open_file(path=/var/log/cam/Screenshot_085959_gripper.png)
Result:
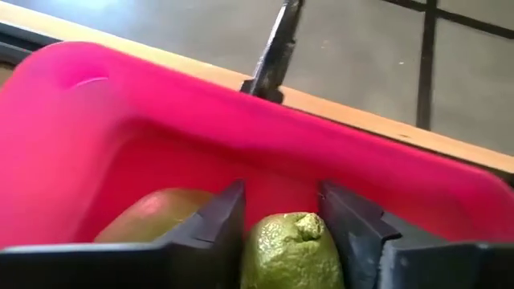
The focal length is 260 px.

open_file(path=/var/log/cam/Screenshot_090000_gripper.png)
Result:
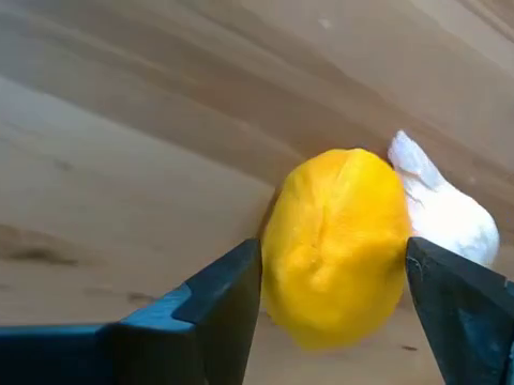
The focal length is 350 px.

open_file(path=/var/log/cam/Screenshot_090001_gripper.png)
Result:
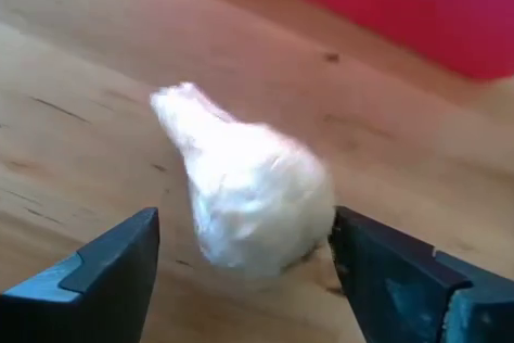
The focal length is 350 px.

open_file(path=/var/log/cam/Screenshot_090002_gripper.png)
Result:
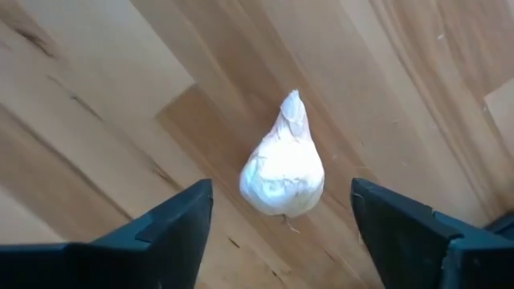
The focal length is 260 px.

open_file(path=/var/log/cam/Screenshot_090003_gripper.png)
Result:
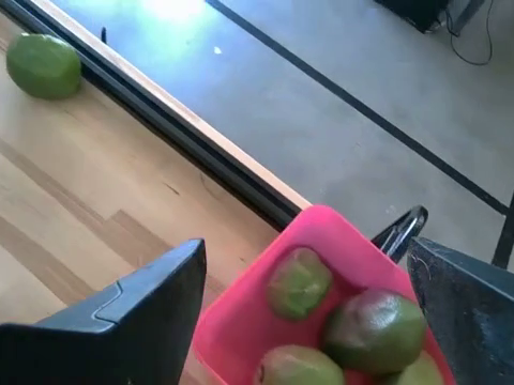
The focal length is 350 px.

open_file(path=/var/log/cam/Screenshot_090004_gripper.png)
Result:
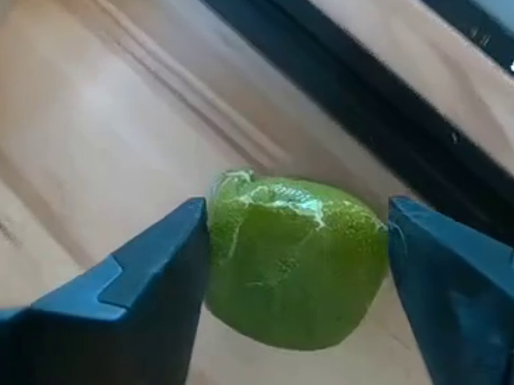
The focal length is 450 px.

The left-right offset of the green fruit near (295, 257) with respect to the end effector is 0.4 cm left.
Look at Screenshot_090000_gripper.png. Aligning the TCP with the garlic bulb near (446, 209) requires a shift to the right.
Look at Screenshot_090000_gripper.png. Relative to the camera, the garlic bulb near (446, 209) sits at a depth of 12.9 cm.
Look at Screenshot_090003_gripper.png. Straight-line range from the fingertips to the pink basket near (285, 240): 12.6 cm.
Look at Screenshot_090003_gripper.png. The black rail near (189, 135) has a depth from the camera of 30.0 cm.
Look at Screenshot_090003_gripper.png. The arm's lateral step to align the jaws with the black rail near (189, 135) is 9.1 cm left.
